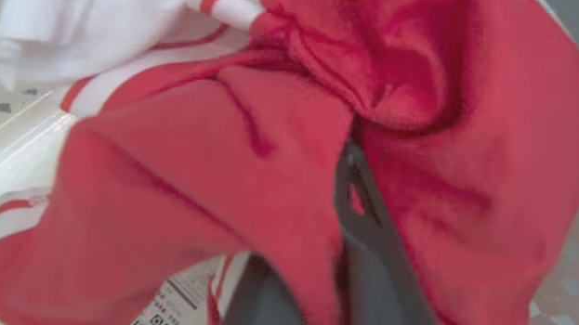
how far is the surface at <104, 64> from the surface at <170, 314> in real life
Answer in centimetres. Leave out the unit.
13.0
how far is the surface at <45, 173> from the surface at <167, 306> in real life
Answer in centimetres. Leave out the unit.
8.5
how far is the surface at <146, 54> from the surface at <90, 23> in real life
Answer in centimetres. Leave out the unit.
1.8
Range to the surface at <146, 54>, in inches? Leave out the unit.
5.7
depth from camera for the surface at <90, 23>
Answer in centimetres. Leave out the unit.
13.9
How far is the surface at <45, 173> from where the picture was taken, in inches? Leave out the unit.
8.8
